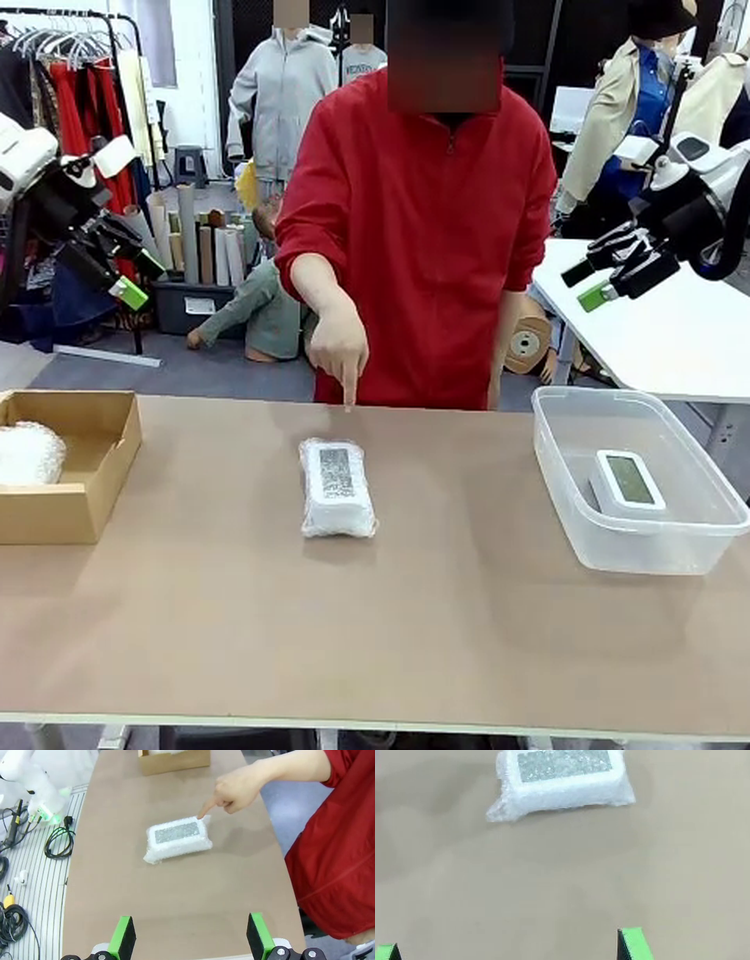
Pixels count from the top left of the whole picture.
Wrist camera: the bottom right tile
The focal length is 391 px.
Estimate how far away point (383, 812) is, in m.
0.516
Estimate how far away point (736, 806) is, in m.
0.465
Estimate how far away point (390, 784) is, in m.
0.532
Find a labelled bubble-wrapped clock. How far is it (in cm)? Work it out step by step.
Position in the image: (566, 772)
Opposite edges: (501, 782), (626, 766)
Apparent size = √((626 − 501)² + (782 − 766)²) = 126 px
True size ≈ 14.9 cm
Depth = focal length × true size ÷ apparent size = 391 × 14.9 ÷ 126 = 46.2 cm
